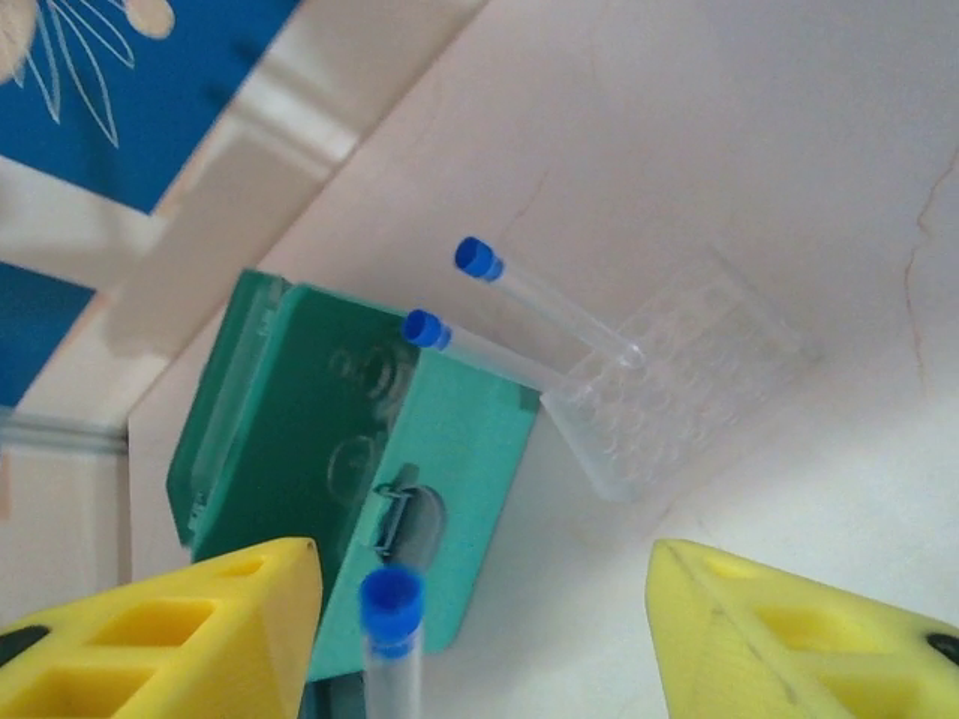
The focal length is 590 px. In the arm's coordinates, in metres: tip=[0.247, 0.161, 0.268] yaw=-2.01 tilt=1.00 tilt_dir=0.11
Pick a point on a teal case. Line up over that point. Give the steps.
Teal case: at (354, 441)
Spot straight below the gripper: (814, 567)
Error right in the image ≈ -0.270 m
Error up in the image ≈ 0.084 m
Image right, in the arm's axes = (cos(yaw), sin(yaw)) = (cos(-2.01), sin(-2.01)) = (-0.425, -0.905)
Image up, in the arm's axes = (-sin(yaw), cos(yaw)) = (0.905, -0.425)
Move = error right × image right + error up × image up = -0.270 × (-0.425, -0.905) + 0.084 × (0.905, -0.425) = (0.191, 0.209) m
New position = tip + move = (0.247, 0.161) + (0.191, 0.209) = (0.438, 0.370) m
Distance to move = √(0.191² + 0.209²) = 0.283 m
Lined up before the move (within 0.02 m)? 0.283 ≥ 0.02, so no
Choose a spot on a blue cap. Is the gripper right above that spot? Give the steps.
Blue cap: at (474, 258)
Spot straight below the gripper: (814, 567)
Error right in the image ≈ -0.077 m
Error up in the image ≈ 0.121 m
Image right, in the arm's axes = (cos(yaw), sin(yaw)) = (cos(-2.01), sin(-2.01)) = (-0.425, -0.905)
Image up, in the arm's axes = (-sin(yaw), cos(yaw)) = (0.905, -0.425)
Move = error right × image right + error up × image up = -0.077 × (-0.425, -0.905) + 0.121 × (0.905, -0.425) = (0.142, 0.018) m
New position = tip + move = (0.247, 0.161) + (0.142, 0.018) = (0.389, 0.179) m
Distance to move = √(0.142² + 0.018²) = 0.143 m
Lined up (within 0.02 m)? 0.143 ≥ 0.02, so no
